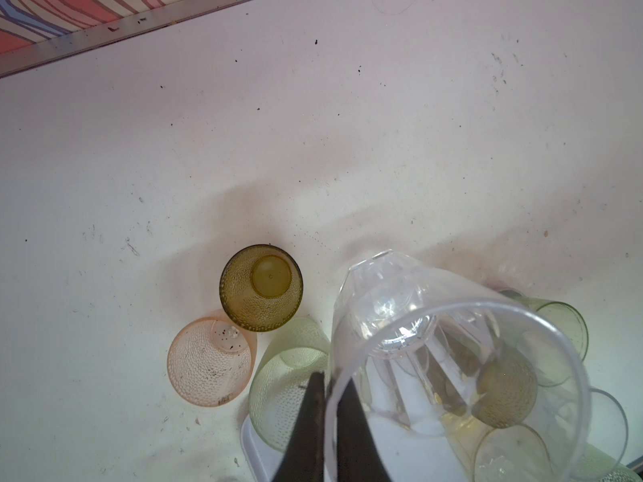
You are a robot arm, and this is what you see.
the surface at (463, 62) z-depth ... 33.8 centimetres
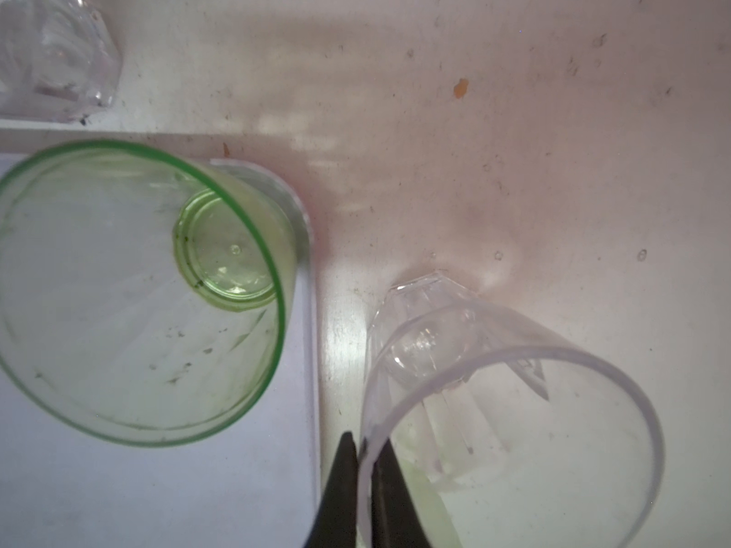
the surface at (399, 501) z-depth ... 6.7 centimetres
